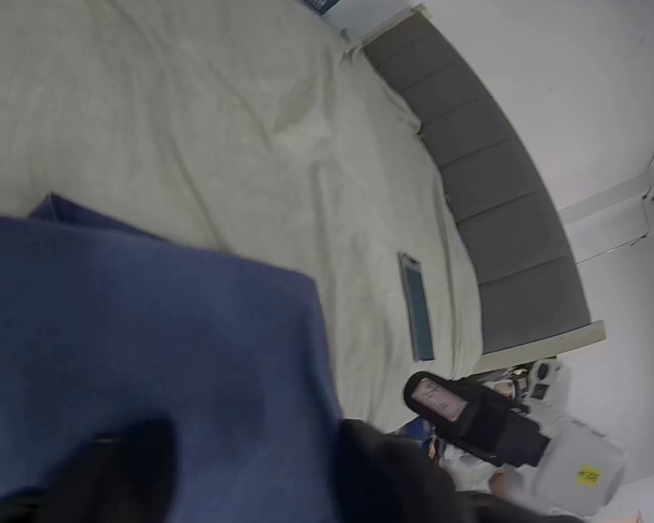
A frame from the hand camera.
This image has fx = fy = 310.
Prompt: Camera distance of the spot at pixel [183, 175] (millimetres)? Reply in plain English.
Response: About 200 millimeters from the camera.

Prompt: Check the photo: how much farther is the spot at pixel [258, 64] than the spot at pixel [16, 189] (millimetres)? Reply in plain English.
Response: Depth difference is 244 millimeters.

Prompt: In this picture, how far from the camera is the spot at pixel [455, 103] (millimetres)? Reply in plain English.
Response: 807 millimeters from the camera.

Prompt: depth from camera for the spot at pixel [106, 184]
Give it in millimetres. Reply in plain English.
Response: Approximately 148 millimeters.

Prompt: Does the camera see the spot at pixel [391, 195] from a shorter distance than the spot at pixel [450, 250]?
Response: yep

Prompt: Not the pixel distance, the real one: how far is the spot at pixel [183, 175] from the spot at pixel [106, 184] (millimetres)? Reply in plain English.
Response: Around 60 millimeters, point to point.

